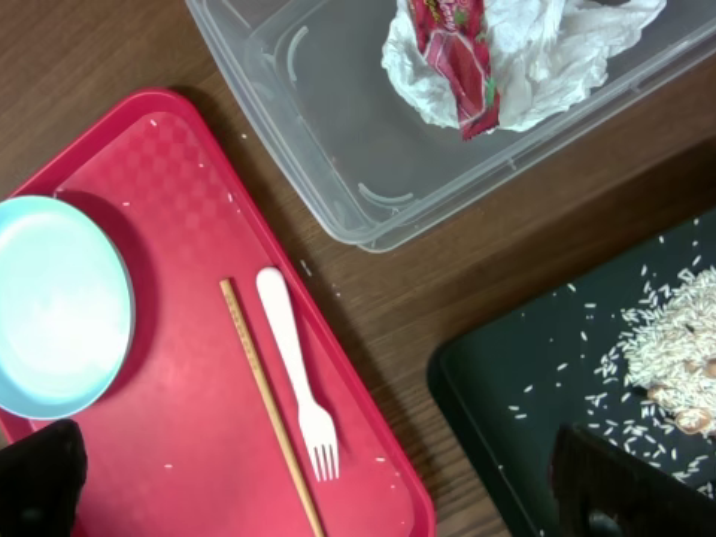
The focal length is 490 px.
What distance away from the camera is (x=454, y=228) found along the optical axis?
13.57 inches

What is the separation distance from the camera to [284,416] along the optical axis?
1.194ft

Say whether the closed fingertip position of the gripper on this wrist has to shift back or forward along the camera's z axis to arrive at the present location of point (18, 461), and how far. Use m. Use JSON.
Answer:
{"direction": "back", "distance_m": 0.024}

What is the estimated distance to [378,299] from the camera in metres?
0.354

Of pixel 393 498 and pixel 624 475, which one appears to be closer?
pixel 624 475

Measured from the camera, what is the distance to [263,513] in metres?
0.371

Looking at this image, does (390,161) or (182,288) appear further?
(182,288)

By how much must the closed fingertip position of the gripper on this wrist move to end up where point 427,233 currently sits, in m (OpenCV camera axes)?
(0.057, -0.059, 0.253)

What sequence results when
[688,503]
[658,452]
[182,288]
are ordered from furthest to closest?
[182,288] > [658,452] > [688,503]

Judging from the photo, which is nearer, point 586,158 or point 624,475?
point 624,475

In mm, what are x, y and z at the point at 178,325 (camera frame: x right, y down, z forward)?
(-144, 46, 376)

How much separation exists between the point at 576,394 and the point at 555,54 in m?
0.217

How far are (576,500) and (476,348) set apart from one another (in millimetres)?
258

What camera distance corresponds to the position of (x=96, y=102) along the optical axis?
1.259ft

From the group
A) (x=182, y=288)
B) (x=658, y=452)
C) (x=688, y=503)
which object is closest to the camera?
(x=688, y=503)

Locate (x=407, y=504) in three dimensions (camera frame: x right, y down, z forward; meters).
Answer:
(0.036, 0.171, 0.354)

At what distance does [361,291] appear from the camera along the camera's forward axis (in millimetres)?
356

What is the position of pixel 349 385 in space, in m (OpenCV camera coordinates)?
(-0.007, 0.085, 0.352)

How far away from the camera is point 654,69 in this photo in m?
0.316

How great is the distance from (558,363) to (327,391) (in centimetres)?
16.1

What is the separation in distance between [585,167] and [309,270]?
20.0 cm

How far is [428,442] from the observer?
0.352 meters

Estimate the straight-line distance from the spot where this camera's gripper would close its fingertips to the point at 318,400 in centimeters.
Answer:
27.4

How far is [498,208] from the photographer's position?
34.0 centimetres

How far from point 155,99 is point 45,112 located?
11.6cm

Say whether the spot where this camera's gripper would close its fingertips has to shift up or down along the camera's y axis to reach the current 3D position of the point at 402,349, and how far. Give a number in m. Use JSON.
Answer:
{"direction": "down", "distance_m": 0.024}
